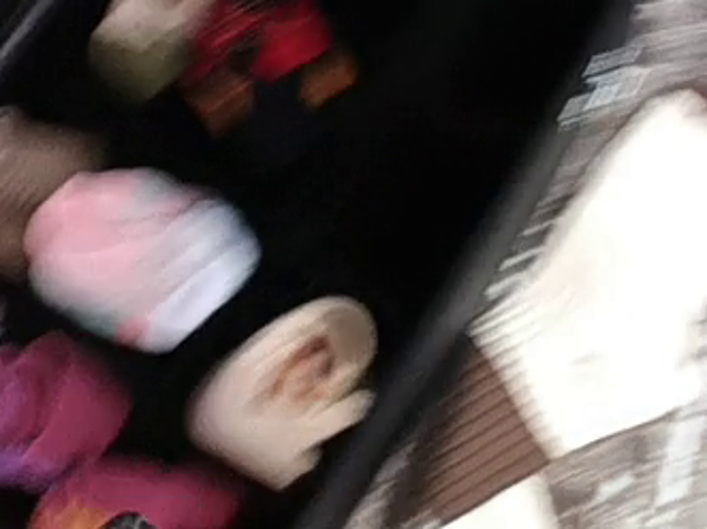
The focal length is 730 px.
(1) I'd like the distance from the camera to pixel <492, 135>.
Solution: 29.5 cm
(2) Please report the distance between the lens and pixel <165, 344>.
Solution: 29.2 cm
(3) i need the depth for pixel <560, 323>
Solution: 29.6 cm
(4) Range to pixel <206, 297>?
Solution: 27.8 cm
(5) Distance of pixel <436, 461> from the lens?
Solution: 28.5 cm
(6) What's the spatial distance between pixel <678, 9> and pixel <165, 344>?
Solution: 28.8 cm
